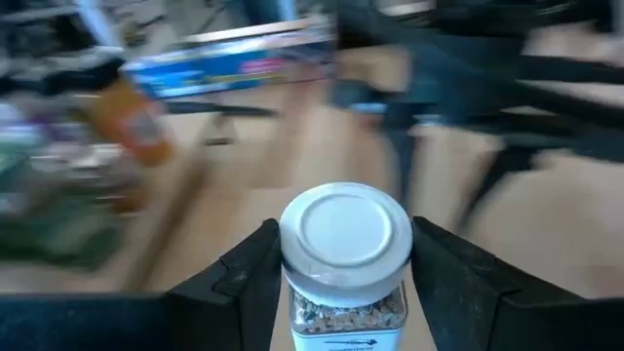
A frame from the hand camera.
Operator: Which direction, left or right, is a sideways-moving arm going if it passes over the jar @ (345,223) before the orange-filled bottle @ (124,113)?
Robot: left
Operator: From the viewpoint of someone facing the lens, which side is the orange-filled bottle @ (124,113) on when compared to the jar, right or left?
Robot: right
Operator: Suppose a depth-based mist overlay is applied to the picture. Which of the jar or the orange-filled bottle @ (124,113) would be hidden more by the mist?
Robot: the orange-filled bottle
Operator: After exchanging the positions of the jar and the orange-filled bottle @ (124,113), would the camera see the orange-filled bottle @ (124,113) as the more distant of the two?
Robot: no
